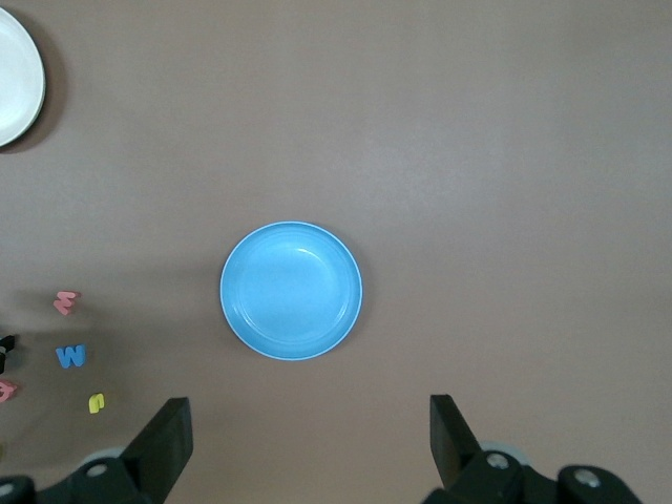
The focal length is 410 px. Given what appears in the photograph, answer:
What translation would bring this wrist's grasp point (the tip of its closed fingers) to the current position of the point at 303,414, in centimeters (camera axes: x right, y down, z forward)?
(-4.1, 18.3, 44.7)

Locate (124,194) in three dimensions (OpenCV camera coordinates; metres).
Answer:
(-0.305, -0.084, 0.576)

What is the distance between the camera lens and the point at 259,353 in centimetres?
57.7

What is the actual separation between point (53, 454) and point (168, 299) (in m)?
0.303

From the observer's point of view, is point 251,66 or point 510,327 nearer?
point 251,66

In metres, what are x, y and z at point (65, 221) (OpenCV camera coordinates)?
(-0.392, -0.047, 0.579)

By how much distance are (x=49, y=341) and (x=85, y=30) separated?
44.6 cm

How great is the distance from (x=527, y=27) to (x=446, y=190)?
250 mm

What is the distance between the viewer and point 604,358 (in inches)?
23.91

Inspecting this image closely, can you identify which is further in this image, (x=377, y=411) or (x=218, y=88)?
(x=377, y=411)

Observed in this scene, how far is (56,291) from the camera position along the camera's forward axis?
58.8 cm

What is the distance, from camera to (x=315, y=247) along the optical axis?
1.894ft

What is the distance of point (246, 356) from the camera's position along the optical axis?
1.972 feet

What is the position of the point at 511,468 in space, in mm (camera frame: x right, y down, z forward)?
(43, 54, 100)

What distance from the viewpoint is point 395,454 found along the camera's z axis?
24.40 inches

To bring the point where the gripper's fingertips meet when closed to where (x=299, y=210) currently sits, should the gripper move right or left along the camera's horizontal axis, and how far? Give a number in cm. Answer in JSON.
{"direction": "left", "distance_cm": 4.4}

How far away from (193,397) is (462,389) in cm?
40.4

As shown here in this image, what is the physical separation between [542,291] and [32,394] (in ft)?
2.544

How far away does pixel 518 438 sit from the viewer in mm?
620

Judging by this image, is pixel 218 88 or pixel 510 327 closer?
pixel 218 88

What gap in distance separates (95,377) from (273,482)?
313mm

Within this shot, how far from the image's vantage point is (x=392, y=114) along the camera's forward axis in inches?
22.46

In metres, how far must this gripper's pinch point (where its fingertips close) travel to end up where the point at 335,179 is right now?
0.446

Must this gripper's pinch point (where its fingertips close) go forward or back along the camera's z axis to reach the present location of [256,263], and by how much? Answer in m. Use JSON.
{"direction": "forward", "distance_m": 0.416}

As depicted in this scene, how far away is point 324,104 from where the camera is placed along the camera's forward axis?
22.36 inches
